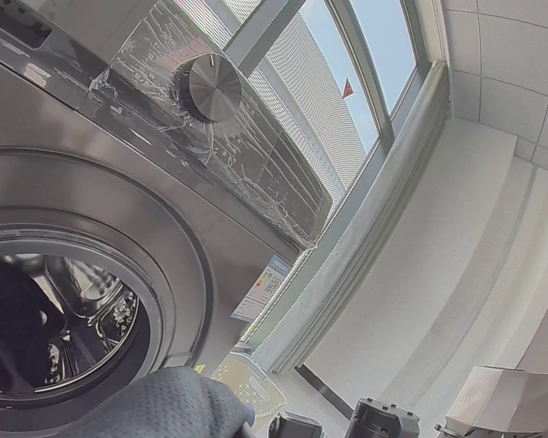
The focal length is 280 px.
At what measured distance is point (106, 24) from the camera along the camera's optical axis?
0.508ft

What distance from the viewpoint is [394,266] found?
2445 mm

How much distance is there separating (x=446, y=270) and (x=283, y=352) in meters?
1.508

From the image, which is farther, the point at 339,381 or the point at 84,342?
the point at 339,381

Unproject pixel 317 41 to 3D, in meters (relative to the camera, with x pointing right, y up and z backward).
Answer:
(0.262, 0.901, -1.373)

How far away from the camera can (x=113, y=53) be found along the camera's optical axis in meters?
0.165

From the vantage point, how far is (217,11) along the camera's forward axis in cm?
99.9

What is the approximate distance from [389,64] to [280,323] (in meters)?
2.001

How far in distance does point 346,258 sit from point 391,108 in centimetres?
125.1

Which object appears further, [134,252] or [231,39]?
[231,39]

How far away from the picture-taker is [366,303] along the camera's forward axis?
242.4 centimetres

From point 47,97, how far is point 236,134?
172mm

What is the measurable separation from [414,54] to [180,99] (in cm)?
264.4

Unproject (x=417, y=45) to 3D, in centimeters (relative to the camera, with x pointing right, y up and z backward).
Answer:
(121.4, 137.2, -207.4)

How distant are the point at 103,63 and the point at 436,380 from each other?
9.311 feet

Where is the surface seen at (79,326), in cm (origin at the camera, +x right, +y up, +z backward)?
(-43.5, -24.6, -51.4)

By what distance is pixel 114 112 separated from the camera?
0.186 meters

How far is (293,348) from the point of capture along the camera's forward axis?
202.7 cm

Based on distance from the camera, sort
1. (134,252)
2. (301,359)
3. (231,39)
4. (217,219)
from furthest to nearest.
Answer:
(301,359) → (231,39) → (217,219) → (134,252)

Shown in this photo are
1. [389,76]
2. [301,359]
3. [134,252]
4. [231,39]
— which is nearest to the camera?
[134,252]

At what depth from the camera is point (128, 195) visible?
226 mm

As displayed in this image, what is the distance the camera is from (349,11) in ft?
4.616
